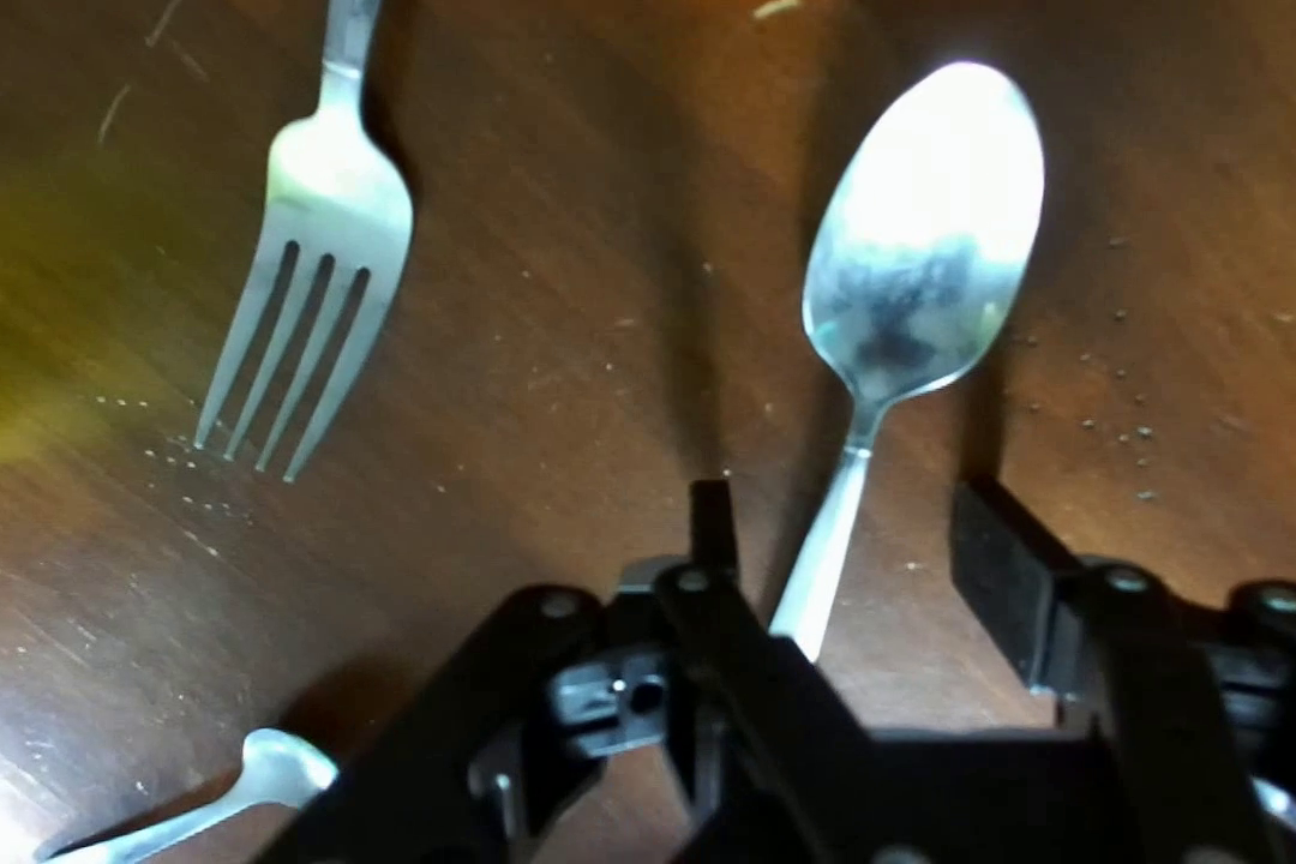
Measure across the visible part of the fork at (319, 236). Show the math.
True size ≈ 2.7 cm
Edge pixels: (263, 222), (403, 259)
Apparent size = sqrt((403 - 263)^2 + (259 - 222)^2) = 145 px
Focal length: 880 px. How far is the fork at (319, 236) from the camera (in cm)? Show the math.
Distance = focal length * true size / apparent size = 880 * 2.7 / 145 = 16.4 cm
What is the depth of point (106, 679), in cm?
21.9
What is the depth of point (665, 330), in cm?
16.4
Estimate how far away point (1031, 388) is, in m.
0.16
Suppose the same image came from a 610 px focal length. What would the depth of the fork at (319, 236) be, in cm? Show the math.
Distance = focal length * true size / apparent size = 610 * 2.7 / 145 = 11.4 cm
